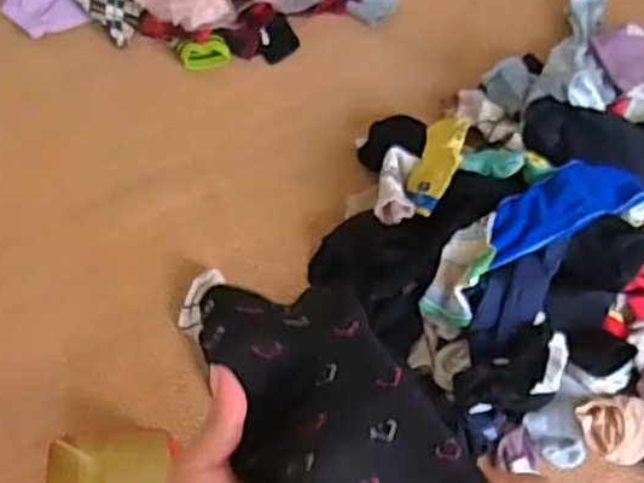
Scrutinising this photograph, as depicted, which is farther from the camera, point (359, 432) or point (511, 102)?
point (511, 102)

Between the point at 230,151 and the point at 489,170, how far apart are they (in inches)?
13.36

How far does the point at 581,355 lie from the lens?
0.789 m

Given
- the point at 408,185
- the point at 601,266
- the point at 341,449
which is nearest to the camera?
the point at 341,449

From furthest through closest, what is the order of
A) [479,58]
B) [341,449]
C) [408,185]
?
[479,58] > [408,185] > [341,449]

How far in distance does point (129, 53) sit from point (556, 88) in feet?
1.924

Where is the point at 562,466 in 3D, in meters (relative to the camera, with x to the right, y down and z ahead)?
(0.255, 0.239, 0.808)

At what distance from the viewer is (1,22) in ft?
3.529

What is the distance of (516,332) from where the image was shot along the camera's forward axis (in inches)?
30.87

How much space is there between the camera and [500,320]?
783mm

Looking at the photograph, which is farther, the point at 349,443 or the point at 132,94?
the point at 132,94

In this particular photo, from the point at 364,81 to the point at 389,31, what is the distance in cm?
8.8

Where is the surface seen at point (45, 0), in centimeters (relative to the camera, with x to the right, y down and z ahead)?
(-39.9, -34.8, 105.0)

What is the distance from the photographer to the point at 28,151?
3.240 ft

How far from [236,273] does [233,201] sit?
0.097m

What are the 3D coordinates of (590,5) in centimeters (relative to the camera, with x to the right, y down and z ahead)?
(36.6, -32.3, 102.5)

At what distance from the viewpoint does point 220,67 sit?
1.040 meters

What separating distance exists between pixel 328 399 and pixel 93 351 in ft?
1.906

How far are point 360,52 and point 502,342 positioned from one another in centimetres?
46.9

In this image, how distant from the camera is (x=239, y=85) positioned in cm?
103.3

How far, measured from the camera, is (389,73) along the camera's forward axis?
1028 mm

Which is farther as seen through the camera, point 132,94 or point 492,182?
point 132,94

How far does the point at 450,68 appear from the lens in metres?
1.023
